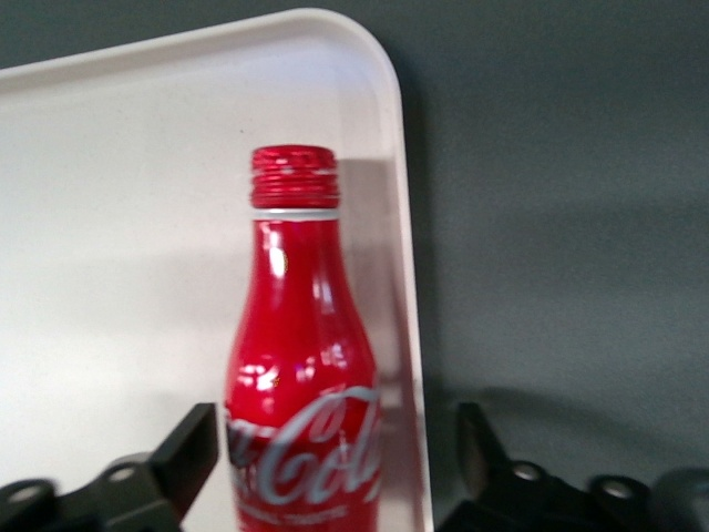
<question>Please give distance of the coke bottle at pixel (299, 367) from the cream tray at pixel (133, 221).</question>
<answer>11.2 cm</answer>
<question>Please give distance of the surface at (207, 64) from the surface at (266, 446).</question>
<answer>14.8 cm</answer>
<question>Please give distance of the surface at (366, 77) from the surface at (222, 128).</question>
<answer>6.2 cm</answer>
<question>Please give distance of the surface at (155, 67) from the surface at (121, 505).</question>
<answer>16.4 cm</answer>
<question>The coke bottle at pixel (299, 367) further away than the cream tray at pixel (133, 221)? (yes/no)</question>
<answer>No</answer>
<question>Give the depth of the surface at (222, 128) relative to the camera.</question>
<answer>17.4 cm</answer>
